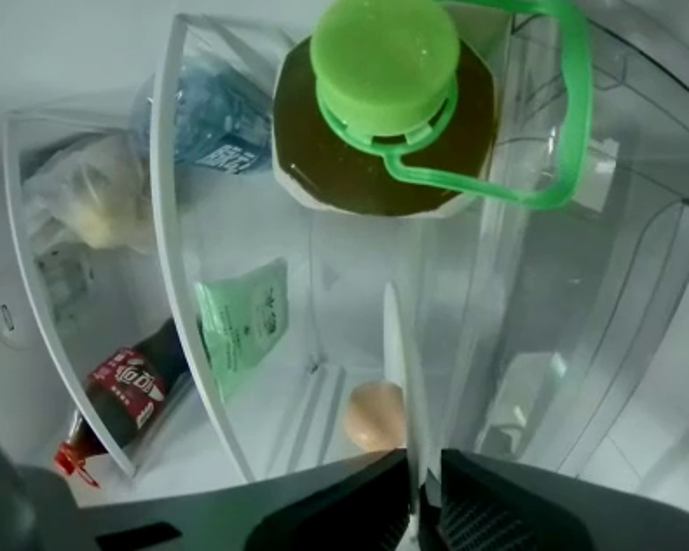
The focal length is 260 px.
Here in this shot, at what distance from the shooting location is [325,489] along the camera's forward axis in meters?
0.064

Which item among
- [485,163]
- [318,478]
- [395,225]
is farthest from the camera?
[395,225]

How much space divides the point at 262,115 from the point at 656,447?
414 millimetres

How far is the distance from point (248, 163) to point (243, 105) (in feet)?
0.204

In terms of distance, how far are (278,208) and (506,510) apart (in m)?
0.428

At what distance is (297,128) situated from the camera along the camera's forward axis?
0.103 meters

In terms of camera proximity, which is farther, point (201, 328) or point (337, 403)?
point (337, 403)

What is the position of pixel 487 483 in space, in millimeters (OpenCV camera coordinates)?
(39, 61, 55)

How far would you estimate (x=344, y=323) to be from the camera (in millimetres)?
449

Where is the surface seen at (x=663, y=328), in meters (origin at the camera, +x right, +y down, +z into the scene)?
(0.220, 0.026, 0.098)

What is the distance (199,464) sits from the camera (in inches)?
11.24

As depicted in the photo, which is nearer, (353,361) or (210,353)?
(210,353)

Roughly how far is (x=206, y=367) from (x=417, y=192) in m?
0.170

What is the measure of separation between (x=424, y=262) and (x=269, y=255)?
0.791 ft

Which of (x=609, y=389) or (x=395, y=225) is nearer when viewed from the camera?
(x=609, y=389)

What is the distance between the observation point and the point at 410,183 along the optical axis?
3.94 inches

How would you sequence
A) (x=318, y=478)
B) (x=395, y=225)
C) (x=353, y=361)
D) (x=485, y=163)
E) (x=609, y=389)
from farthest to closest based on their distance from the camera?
(x=353, y=361)
(x=395, y=225)
(x=609, y=389)
(x=485, y=163)
(x=318, y=478)

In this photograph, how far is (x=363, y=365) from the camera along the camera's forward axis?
0.467 m

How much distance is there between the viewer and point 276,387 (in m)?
0.424

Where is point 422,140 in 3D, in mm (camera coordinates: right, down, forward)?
(20, -38, 70)

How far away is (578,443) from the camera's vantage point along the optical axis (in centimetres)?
14.9

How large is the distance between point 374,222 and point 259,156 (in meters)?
0.185

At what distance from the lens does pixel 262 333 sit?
0.274 meters
